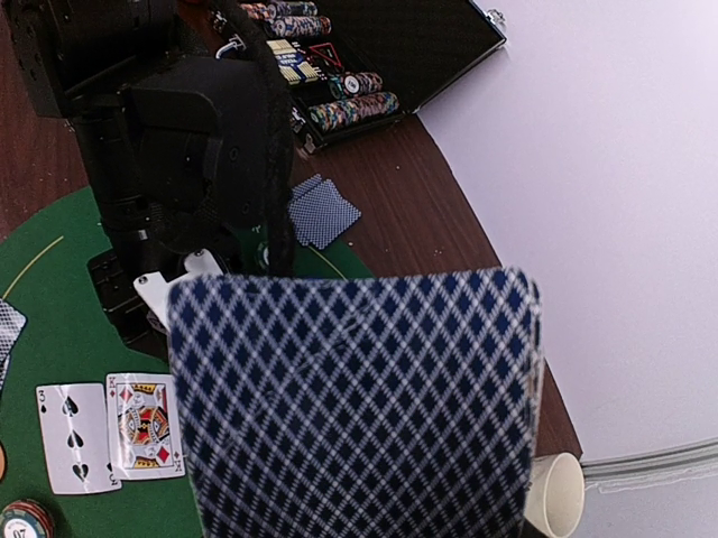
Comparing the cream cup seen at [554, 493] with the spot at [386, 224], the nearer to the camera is the cream cup seen at [554, 493].
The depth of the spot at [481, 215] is 64 centimetres.
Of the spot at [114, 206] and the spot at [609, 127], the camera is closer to the spot at [114, 206].
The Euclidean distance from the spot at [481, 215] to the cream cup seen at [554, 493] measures 46 centimetres.
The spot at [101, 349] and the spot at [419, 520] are 30 centimetres apart.
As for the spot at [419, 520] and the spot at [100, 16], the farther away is the spot at [100, 16].
